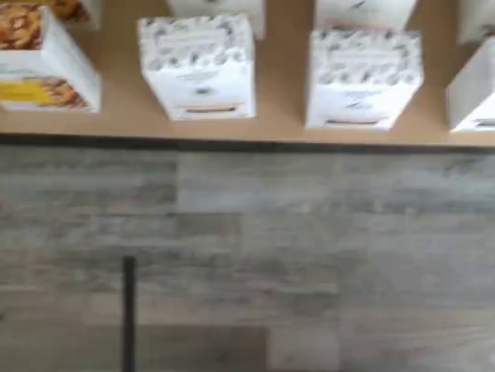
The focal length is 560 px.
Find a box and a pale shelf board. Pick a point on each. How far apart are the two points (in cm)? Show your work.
Box: at (197, 60), depth ≈ 63.4 cm
Pale shelf board: at (132, 114), depth ≈ 81.6 cm
Difference across the image ≈ 11.9 cm
Depth difference = 81.6 - 63.4 = 18.2 cm
Distance = sqrt(difference across the image^2 + depth difference^2) = sqrt(11.9^2 + 18.2^2) = 21.7 cm
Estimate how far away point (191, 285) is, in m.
0.853
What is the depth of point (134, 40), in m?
0.831
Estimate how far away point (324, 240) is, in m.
0.857
